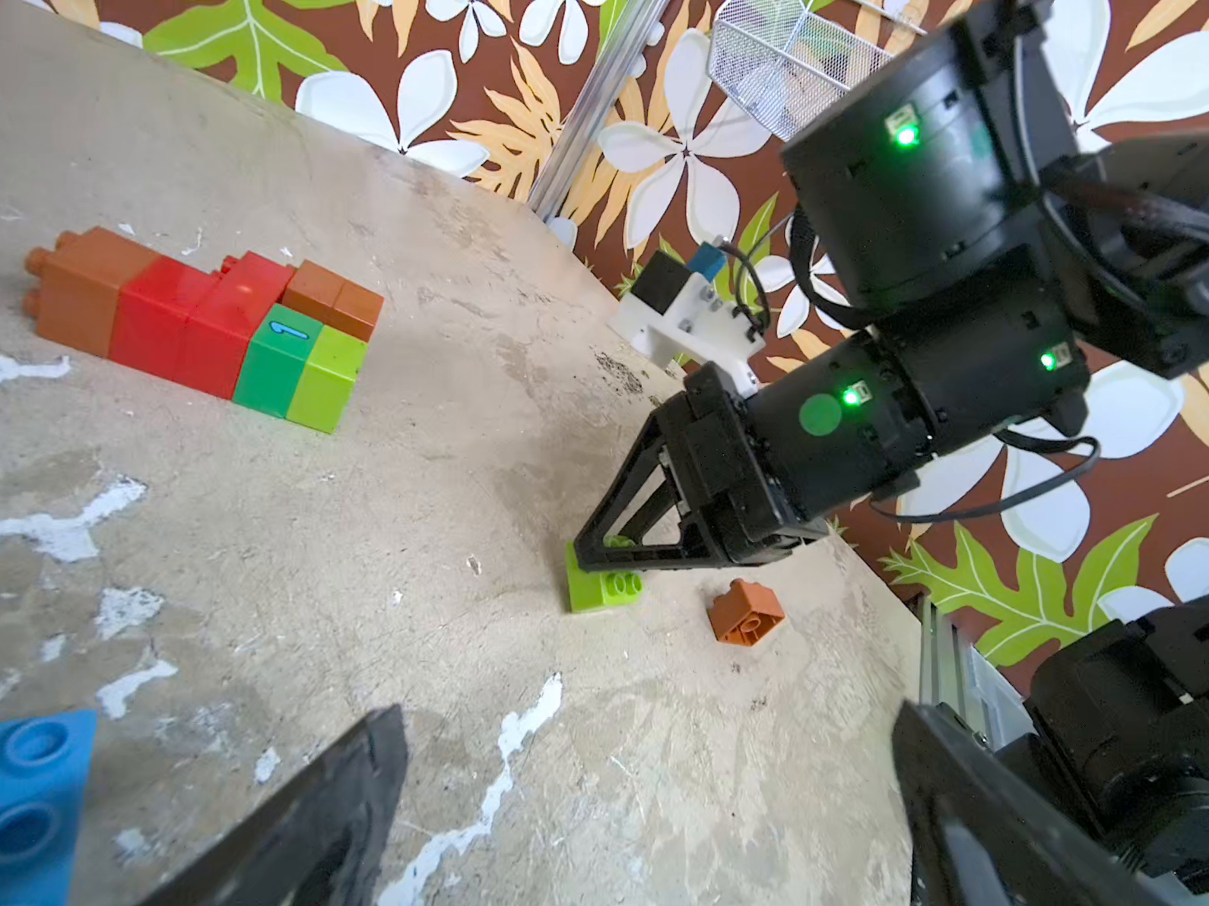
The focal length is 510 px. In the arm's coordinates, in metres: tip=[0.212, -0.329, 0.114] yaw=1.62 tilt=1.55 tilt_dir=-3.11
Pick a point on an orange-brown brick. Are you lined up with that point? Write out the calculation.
Orange-brown brick: pixel (96, 261)
Spot straight below the gripper: below the image
Gap right in the image ≈ -0.197 m
Gap up in the image ≈ 0.132 m
Image right, in the arm's axes = (cos(yaw), sin(yaw)) = (cos(1.62), sin(1.62)) = (-0.049, 0.999)
Image up, in the arm's axes = (-sin(yaw), cos(yaw)) = (-0.999, -0.049)
Move = gap right · image right + gap up · image up = -0.197 · (-0.049, 0.999) + 0.132 · (-0.999, -0.049) = (-0.122, -0.203) m
New position = tip + move = (0.212, -0.329) + (-0.122, -0.203) = (0.090, -0.532) m
Distance to move = √((-0.122)² + (-0.203)²) = 0.237 m
Lined up (within 0.02 m)? 0.237 ≥ 0.02, so no
